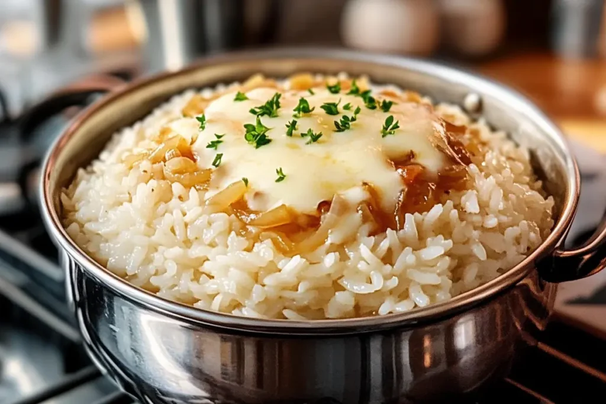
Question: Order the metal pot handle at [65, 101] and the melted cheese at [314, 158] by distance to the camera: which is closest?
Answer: melted cheese

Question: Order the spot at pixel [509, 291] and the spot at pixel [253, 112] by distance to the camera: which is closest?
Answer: spot at pixel [509, 291]

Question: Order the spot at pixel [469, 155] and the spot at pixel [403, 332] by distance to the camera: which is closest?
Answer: spot at pixel [403, 332]

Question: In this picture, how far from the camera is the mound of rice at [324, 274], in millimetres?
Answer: 370

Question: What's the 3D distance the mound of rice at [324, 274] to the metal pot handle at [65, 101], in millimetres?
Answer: 194

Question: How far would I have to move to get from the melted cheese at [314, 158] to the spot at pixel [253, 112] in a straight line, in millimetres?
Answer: 46

